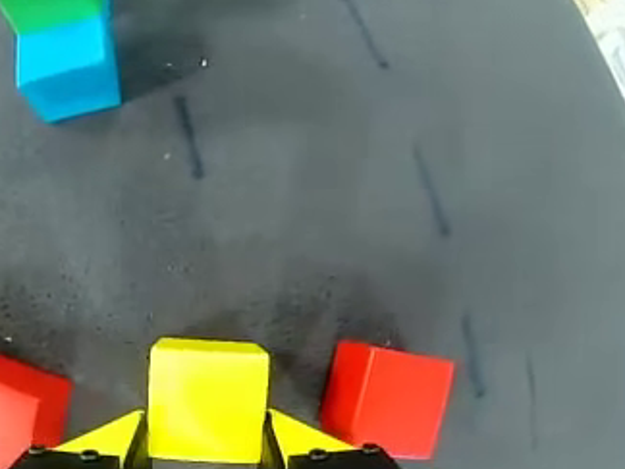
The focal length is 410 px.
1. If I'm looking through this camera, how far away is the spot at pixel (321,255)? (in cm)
Approximately 13.7 cm.
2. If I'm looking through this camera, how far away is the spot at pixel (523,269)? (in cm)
Approximately 16.0 cm.
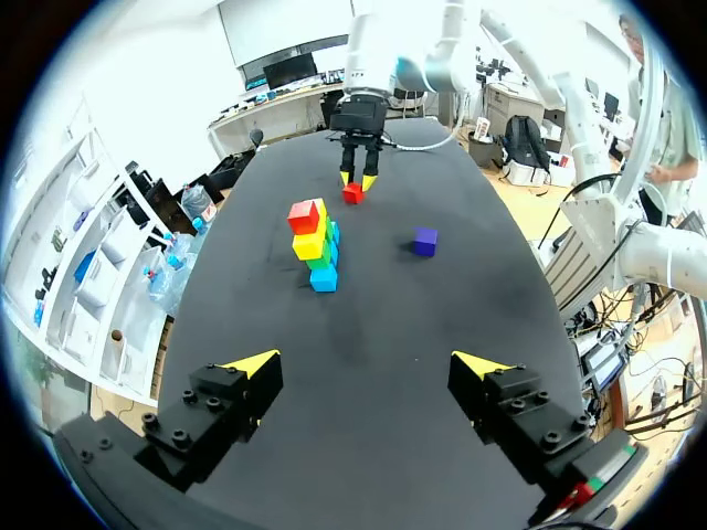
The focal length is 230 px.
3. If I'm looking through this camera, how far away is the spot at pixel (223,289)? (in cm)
Approximately 37.3 cm.
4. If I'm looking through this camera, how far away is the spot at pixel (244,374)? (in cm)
Approximately 7.2 cm.
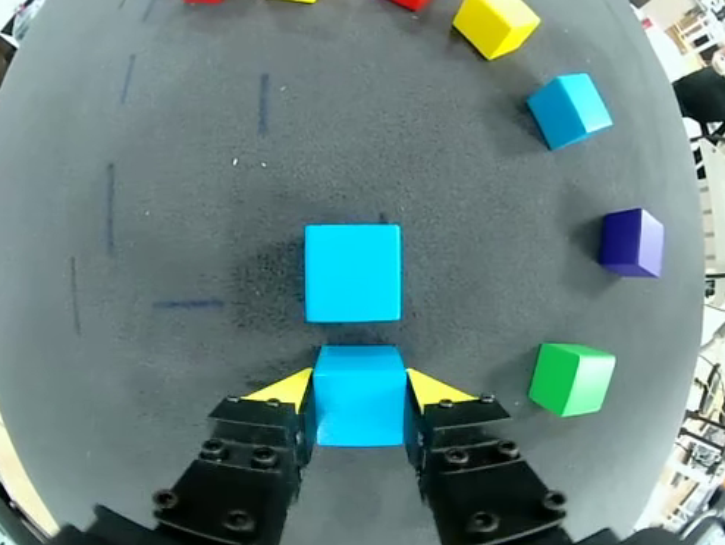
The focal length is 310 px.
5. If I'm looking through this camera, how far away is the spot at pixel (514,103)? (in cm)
Approximately 13.0 cm.
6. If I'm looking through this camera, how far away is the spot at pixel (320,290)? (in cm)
Approximately 9.5 cm.
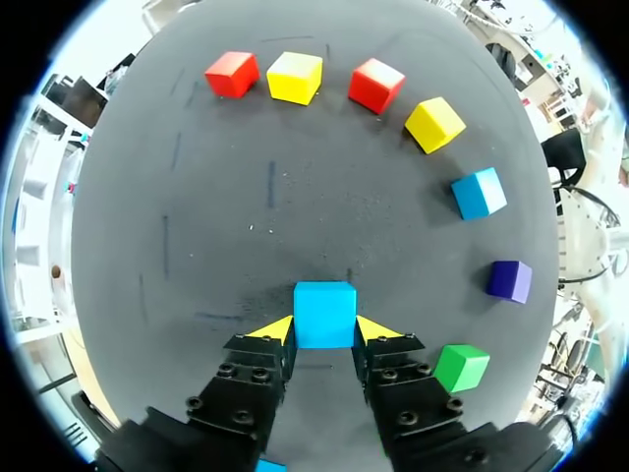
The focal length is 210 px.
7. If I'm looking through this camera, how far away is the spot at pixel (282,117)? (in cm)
Approximately 13.2 cm.
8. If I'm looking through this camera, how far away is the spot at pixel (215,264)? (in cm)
Approximately 12.3 cm.
